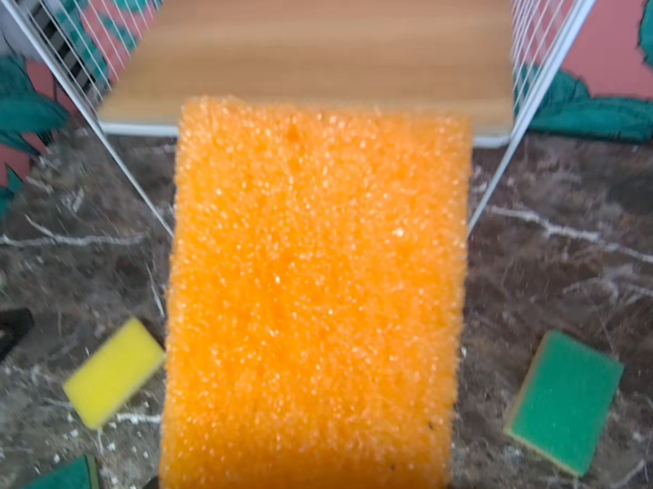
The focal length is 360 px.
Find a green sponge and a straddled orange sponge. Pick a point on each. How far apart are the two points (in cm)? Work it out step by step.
Green sponge: at (565, 396), depth ≈ 35.5 cm
Straddled orange sponge: at (318, 292), depth ≈ 7.7 cm
Offset in the image plane ≈ 28.2 cm
Depth offset = 35.5 - 7.7 = 27.8 cm
Straight-line distance = √(offset in the image plane² + depth offset²) = √(28.2² + 27.8²) = 39.6 cm
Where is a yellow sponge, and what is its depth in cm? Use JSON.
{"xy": [127, 358], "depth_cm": 44.3}
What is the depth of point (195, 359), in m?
0.08
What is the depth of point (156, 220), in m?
0.55
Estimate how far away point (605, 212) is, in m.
0.45
